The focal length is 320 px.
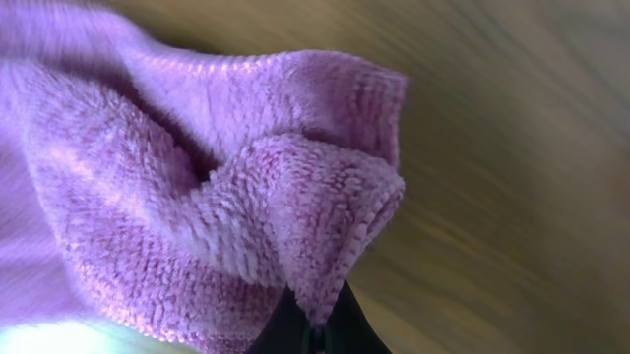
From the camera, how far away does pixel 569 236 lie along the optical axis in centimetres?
20.0

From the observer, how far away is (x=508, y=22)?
7.91 inches

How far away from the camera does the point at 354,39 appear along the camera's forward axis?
0.17 metres

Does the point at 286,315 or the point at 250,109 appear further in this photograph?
the point at 250,109

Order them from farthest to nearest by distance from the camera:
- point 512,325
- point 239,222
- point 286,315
point 512,325 > point 239,222 > point 286,315

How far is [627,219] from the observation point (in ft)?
0.70

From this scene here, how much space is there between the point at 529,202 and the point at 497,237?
0.03 meters

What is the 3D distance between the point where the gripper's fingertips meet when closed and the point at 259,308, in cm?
2.8

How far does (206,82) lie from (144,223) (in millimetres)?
62

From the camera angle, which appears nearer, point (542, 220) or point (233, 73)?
point (233, 73)

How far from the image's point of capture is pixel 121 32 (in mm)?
133

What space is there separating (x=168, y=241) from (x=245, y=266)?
0.102ft

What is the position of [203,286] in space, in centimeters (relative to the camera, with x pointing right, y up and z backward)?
(-3.9, -4.0, -11.5)

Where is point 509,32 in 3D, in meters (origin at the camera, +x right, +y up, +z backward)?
(0.125, 0.091, -0.201)

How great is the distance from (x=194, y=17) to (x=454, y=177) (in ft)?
0.53

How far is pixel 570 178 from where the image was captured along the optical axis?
20.4 centimetres

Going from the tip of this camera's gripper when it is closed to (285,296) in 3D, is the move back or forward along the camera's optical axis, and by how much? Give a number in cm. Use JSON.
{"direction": "back", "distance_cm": 1.9}

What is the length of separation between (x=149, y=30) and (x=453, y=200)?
0.18 metres

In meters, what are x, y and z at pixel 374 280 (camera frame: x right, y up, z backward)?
(0.032, -0.054, -0.164)

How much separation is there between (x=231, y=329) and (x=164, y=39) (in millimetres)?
129

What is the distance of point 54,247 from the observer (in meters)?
0.12

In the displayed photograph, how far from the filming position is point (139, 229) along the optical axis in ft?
0.39

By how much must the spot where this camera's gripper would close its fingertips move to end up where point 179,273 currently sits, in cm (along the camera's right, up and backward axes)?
(-4.8, -0.1, -2.1)

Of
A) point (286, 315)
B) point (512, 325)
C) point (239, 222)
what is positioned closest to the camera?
point (286, 315)

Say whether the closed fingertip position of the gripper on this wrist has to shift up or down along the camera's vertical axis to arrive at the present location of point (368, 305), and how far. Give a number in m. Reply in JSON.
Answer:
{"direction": "down", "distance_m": 0.031}

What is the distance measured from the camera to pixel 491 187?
188 millimetres

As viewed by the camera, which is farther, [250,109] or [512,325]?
[512,325]
